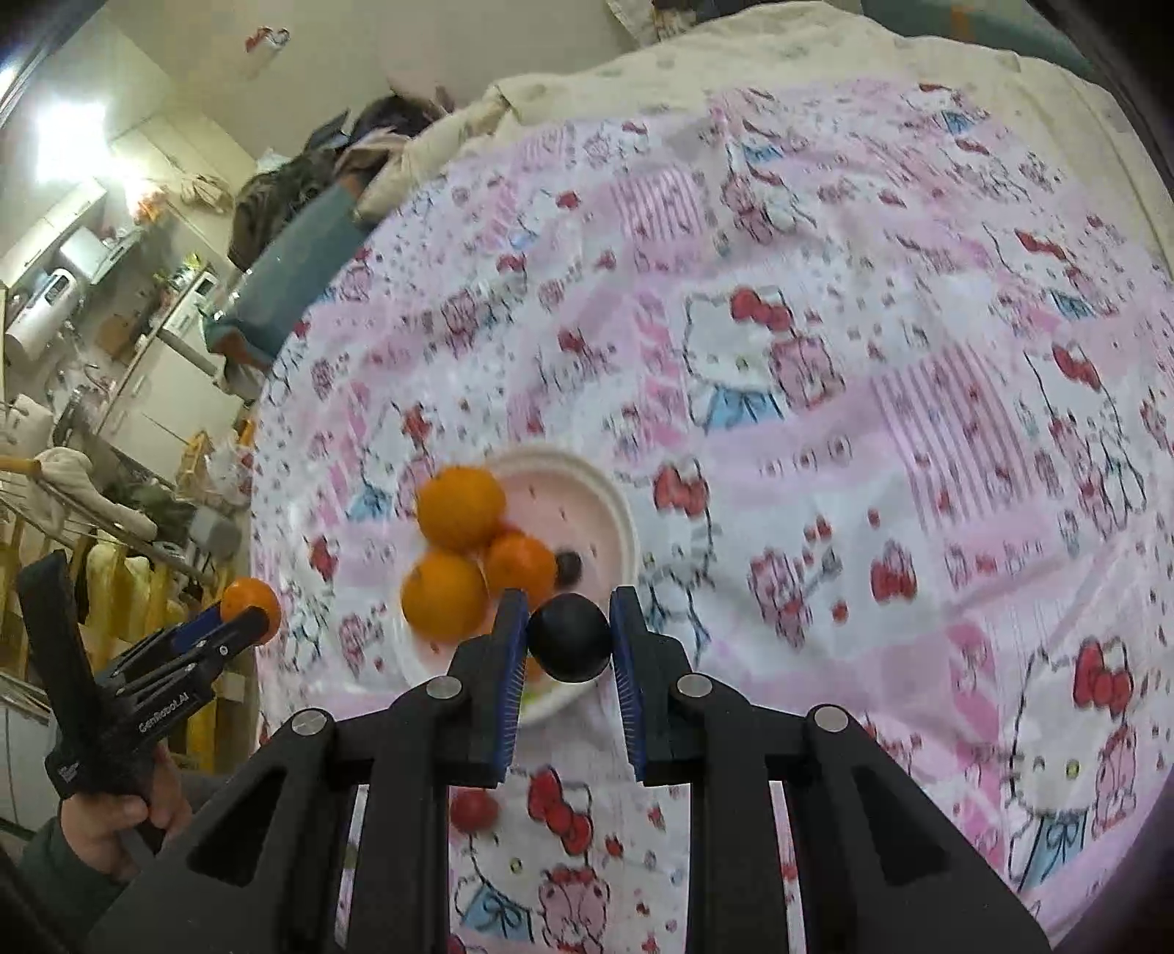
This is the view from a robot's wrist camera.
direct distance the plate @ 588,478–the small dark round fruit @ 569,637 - 19.1 centimetres
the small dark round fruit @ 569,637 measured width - 2.3 centimetres
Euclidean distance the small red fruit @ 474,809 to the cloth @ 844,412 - 33.0 centimetres
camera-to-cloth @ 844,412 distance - 23.2 centimetres
